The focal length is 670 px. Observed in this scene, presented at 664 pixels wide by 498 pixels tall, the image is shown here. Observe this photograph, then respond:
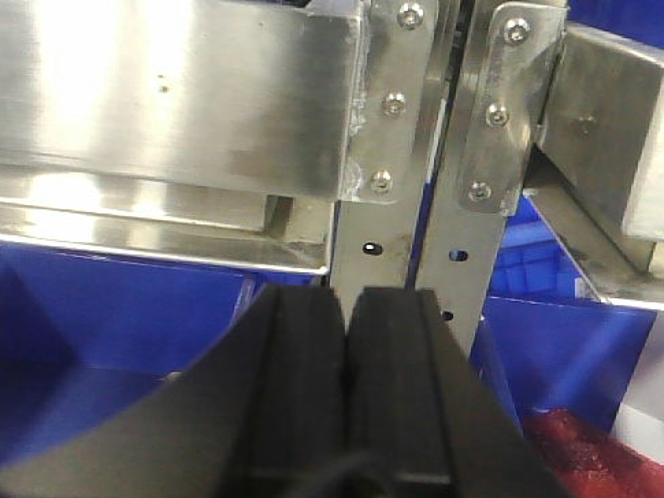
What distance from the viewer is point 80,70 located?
0.741ft

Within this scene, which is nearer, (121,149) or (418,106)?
(121,149)

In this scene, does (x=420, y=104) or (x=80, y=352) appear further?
(x=80, y=352)

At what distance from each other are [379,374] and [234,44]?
157 millimetres

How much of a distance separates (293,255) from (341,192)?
8.4 centimetres

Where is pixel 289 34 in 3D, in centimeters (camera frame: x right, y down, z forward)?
(-1.4, -7.0, 21.6)

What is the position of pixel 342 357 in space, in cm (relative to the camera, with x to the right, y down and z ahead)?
(0.2, 1.6, 10.0)

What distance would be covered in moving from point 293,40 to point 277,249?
10.1 centimetres

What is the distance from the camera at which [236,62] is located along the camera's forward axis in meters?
0.224

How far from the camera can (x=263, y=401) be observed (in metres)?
0.086

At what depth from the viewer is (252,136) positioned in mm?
264

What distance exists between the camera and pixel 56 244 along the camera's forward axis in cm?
27.9

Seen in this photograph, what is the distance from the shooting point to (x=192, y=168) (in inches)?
9.07

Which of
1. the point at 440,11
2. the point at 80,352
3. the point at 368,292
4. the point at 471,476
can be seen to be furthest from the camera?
the point at 80,352

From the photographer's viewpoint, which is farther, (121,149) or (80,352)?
(80,352)

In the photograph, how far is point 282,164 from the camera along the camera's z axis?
0.245m

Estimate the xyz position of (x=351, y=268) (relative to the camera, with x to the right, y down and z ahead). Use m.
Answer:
(0.012, 0.012, 0.414)

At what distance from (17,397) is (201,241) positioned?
2.369 ft

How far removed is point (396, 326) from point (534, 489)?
37 mm

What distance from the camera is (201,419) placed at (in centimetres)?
7.6

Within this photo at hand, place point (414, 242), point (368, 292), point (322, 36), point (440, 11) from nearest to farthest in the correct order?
point (368, 292) < point (322, 36) < point (440, 11) < point (414, 242)

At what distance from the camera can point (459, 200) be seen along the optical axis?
391 mm

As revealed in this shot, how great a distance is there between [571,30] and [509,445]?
312 millimetres
